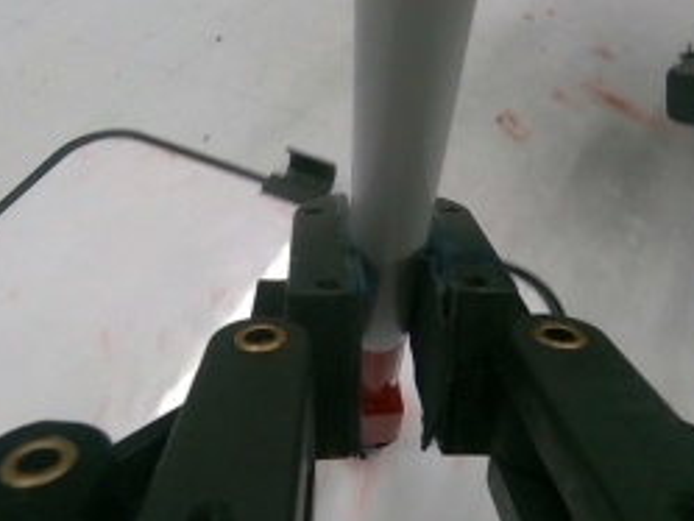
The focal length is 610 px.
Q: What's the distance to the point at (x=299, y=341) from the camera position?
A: 2.9 in
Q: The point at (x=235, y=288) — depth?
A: 6.4 in
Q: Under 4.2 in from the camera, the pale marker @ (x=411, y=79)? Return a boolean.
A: true
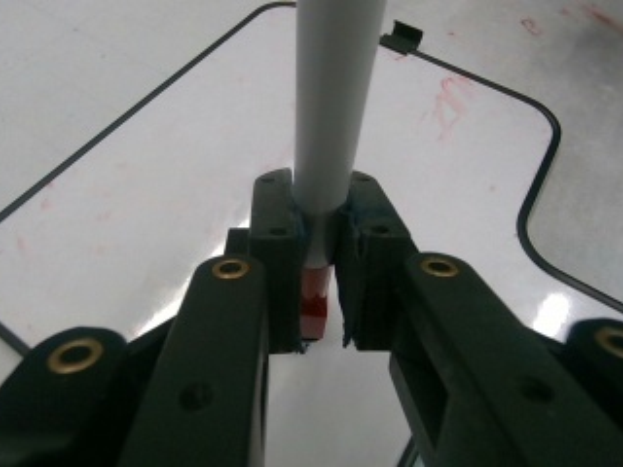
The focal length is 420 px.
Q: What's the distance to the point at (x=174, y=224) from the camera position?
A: 6.0 in
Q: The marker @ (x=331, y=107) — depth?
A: 3.0 in
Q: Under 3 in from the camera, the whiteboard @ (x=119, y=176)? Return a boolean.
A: false
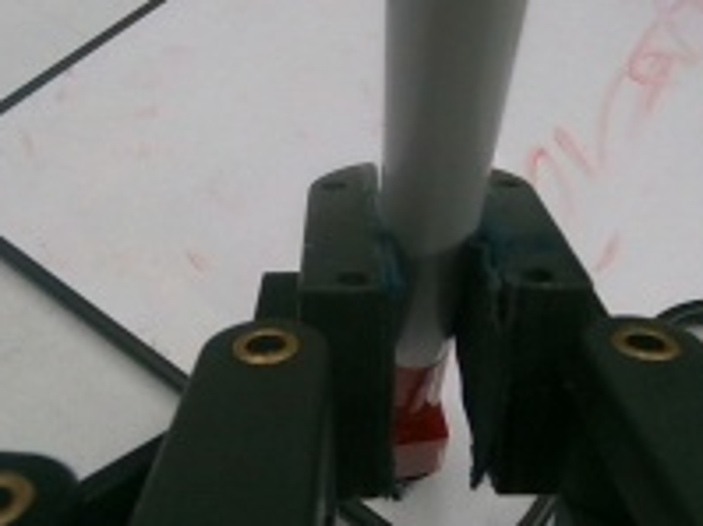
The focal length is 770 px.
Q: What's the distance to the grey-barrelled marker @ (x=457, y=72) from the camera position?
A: 3.1 in
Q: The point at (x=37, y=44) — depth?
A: 8.5 in
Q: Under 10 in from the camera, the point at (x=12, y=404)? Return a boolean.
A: true
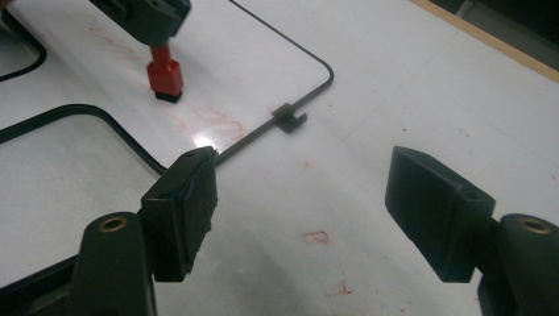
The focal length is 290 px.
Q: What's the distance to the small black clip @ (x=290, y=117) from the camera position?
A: 7.6 in
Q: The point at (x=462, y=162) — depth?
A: 8.3 in
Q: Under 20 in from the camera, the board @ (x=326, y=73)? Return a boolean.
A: true
